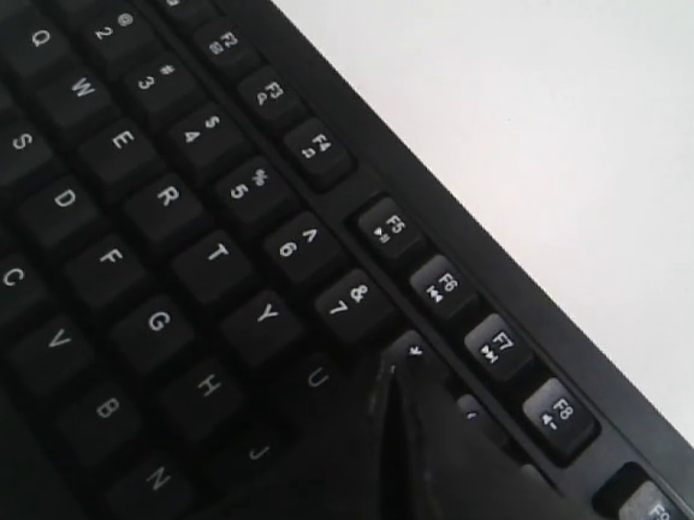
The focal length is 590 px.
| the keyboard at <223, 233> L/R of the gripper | Left. |
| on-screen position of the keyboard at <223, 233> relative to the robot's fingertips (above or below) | Above. |
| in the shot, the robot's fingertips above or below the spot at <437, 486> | Above. |
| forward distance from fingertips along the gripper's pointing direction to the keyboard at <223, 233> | 34 millimeters. |
